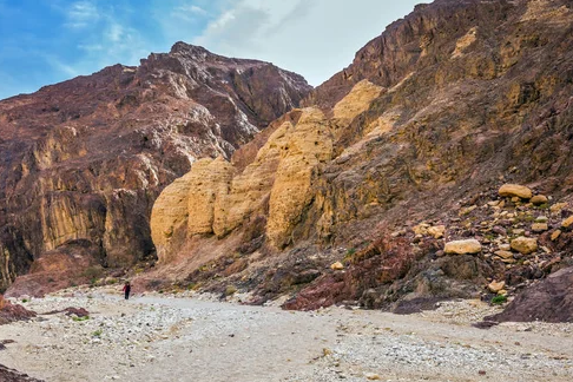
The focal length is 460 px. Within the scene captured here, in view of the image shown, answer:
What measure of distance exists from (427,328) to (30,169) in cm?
8355

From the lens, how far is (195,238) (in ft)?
153

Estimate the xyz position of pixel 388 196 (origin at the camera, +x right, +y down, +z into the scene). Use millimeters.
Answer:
(6240, 323, 27861)

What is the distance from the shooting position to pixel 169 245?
49.2 m

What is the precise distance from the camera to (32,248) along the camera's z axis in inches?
2682

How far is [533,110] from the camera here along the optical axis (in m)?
25.6

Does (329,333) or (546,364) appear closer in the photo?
(546,364)

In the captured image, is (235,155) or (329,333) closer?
(329,333)

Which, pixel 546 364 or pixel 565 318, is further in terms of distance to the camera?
pixel 565 318

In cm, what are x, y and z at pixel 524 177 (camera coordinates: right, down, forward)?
(1097, -63, 2095)

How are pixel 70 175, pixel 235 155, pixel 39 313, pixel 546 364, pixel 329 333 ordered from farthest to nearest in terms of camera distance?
pixel 70 175, pixel 235 155, pixel 39 313, pixel 329 333, pixel 546 364

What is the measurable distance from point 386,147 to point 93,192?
5014 centimetres

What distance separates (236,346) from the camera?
12.4 metres

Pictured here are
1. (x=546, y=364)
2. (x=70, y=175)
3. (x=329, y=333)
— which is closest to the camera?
(x=546, y=364)

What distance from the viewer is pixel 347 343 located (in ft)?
37.0

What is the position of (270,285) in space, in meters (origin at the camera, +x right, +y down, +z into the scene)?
(-0.88, 5.27, 25.38)

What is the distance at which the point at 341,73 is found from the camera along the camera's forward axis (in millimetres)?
61376

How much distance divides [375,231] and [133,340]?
15.9 m

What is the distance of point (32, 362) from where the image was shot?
10.4m

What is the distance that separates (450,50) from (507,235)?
80.5ft

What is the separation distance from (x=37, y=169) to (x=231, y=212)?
51.6 meters

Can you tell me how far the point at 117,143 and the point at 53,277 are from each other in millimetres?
28792

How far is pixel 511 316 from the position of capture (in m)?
12.5
